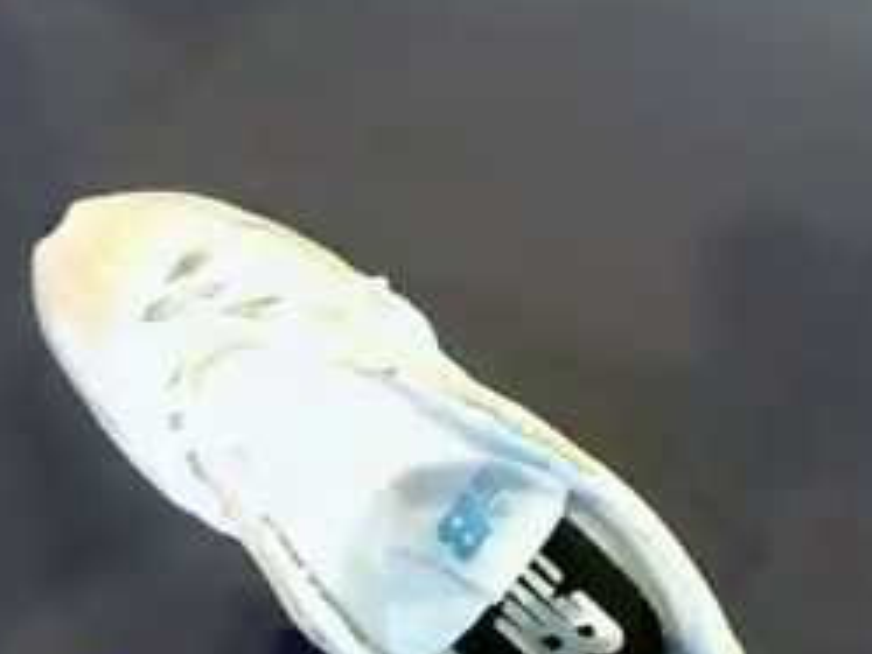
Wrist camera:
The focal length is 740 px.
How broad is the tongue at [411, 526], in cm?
~5.2 cm

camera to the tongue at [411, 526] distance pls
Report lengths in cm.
~18.9 cm

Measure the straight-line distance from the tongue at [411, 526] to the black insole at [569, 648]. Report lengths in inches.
~3.5 in

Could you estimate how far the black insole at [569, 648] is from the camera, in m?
~0.237 m

